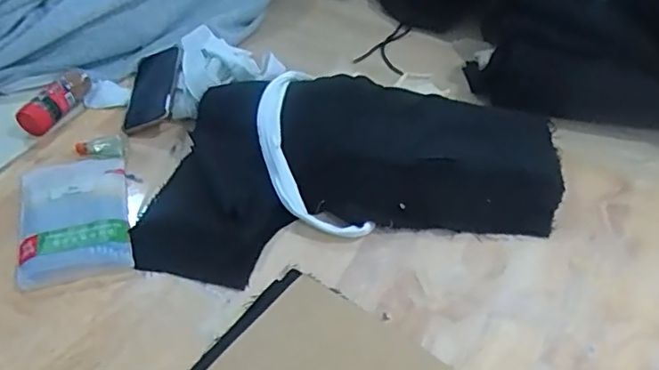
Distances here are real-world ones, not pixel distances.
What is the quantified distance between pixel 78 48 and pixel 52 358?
0.493m

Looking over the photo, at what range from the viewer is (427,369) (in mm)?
522

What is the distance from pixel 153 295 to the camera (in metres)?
0.583

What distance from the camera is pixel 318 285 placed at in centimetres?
58.1

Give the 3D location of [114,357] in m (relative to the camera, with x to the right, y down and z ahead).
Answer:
(-0.198, 0.159, 0.533)

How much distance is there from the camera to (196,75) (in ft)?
2.521

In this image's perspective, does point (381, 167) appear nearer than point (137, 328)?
No

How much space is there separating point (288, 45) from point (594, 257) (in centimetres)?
54.0

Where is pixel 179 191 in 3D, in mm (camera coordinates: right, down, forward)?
(-170, 8, 656)

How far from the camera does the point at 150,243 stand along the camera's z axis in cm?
61.1

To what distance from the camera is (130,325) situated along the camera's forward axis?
55.9 centimetres

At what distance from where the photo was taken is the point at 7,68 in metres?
0.822

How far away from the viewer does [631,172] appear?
70.9cm

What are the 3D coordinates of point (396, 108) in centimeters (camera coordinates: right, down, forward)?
(7.6, -8.6, 65.4)

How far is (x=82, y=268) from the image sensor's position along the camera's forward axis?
59.5cm

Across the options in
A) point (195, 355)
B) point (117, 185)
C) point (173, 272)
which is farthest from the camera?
point (117, 185)

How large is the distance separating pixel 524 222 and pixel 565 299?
93 mm

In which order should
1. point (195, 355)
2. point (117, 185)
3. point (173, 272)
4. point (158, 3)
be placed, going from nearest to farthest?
1. point (195, 355)
2. point (173, 272)
3. point (117, 185)
4. point (158, 3)

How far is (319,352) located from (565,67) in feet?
1.667

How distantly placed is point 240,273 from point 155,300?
8.7 centimetres

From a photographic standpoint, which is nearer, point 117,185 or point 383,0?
point 117,185

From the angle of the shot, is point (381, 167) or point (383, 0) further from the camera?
point (383, 0)

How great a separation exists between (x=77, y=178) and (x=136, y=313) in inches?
8.00
